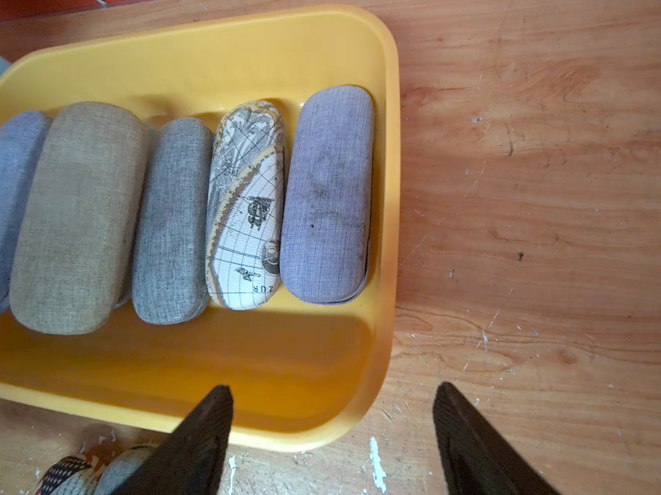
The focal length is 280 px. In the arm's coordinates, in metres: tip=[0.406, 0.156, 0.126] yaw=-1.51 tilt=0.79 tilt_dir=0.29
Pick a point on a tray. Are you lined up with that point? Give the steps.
Tray: at (391, 171)
Going straight down, the gripper lands at: (354, 383)
Error right in the image ≈ 0.022 m
Error up in the image ≈ 0.099 m
Image right, in the arm's axes = (cos(yaw), sin(yaw)) = (cos(-1.51), sin(-1.51)) = (0.061, -0.998)
Image up, in the arm's axes = (-sin(yaw), cos(yaw)) = (0.998, 0.061)
Move = error right · image right + error up · image up = 0.022 · (0.061, -0.998) + 0.099 · (0.998, 0.061) = (0.100, -0.016) m
Goal = tip + move = (0.406, 0.156) + (0.100, -0.016) = (0.506, 0.140) m
Distance to move = √(0.100² + (-0.016)²) = 0.101 m
Lined up (within 0.02 m)? 0.101 ≥ 0.02, so no
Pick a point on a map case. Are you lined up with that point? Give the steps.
Map case: at (246, 204)
Going straight down, the gripper lands at: (354, 383)
Error right in the image ≈ -0.082 m
Error up in the image ≈ 0.103 m
Image right, in the arm's axes = (cos(yaw), sin(yaw)) = (cos(-1.51), sin(-1.51)) = (0.061, -0.998)
Image up, in the arm's axes = (-sin(yaw), cos(yaw)) = (0.998, 0.061)
Move = error right · image right + error up · image up = -0.082 · (0.061, -0.998) + 0.103 · (0.998, 0.061) = (0.098, 0.088) m
Goal = tip + move = (0.406, 0.156) + (0.098, 0.088) = (0.504, 0.244) m
Distance to move = √(0.098² + 0.088²) = 0.132 m
Lined up (within 0.02 m)? 0.132 ≥ 0.02, so no
